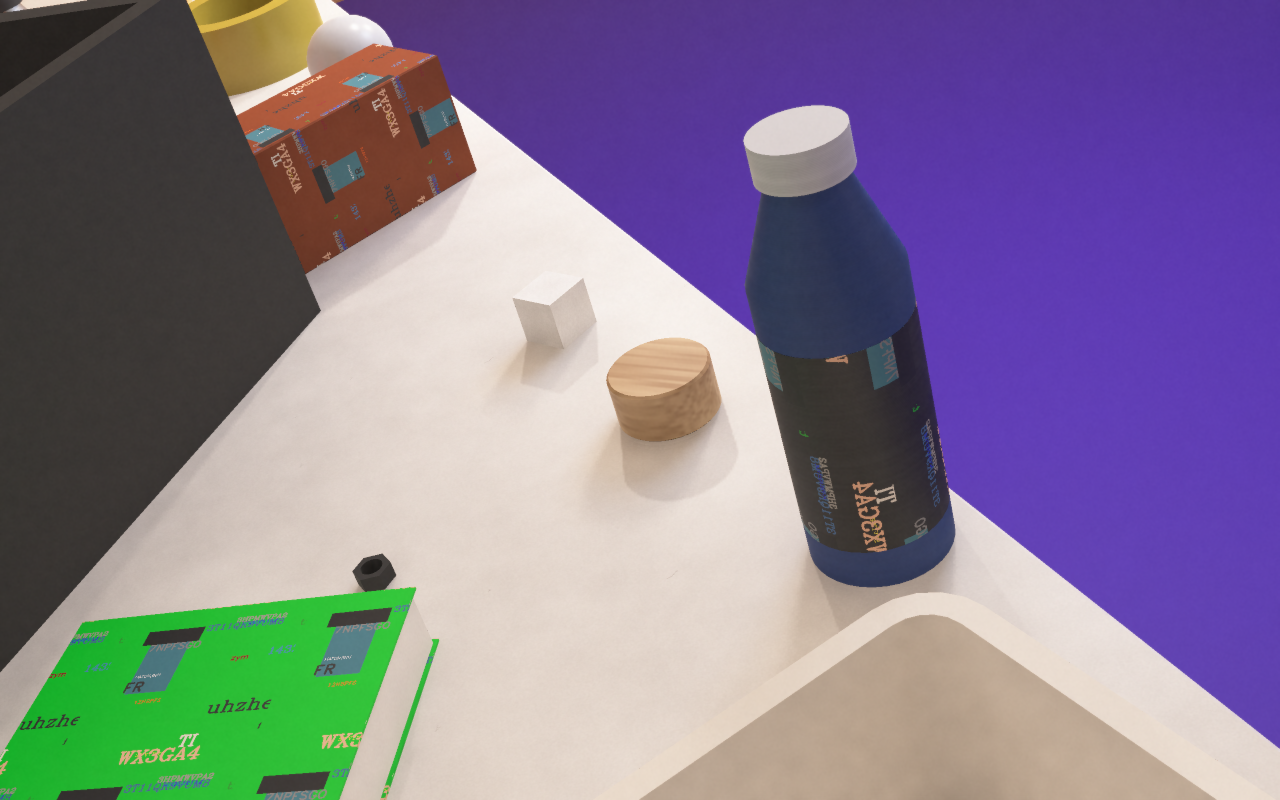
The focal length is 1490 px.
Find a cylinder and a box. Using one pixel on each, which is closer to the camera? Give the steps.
Cylinder: at (664, 389), depth ≈ 56.6 cm
Box: at (357, 147), depth ≈ 78.3 cm
Compare the depths: 56.6 < 78.3
Closer to the camera: cylinder
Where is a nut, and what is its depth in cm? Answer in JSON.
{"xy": [374, 573], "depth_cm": 54.2}
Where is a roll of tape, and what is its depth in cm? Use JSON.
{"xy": [256, 39], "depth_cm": 104.1}
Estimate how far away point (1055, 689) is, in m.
0.33
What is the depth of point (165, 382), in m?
0.64
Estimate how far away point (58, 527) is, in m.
0.59
